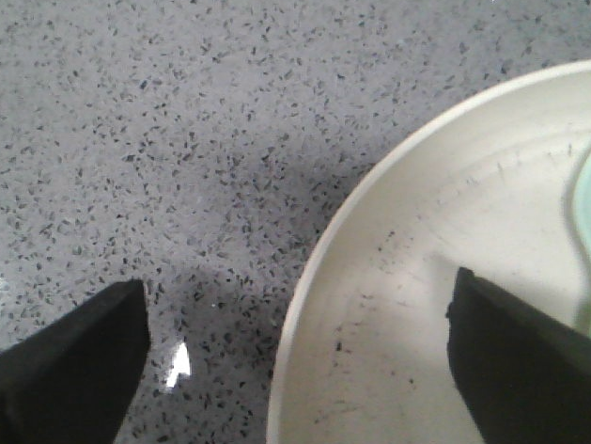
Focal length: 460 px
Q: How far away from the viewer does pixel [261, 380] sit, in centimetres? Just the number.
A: 14.4
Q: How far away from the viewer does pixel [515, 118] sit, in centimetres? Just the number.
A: 13.3
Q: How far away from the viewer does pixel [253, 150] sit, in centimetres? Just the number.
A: 15.8
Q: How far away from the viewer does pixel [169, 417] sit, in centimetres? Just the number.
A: 14.4
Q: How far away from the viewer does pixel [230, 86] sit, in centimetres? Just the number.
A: 16.4
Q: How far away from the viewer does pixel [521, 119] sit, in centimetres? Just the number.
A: 13.5
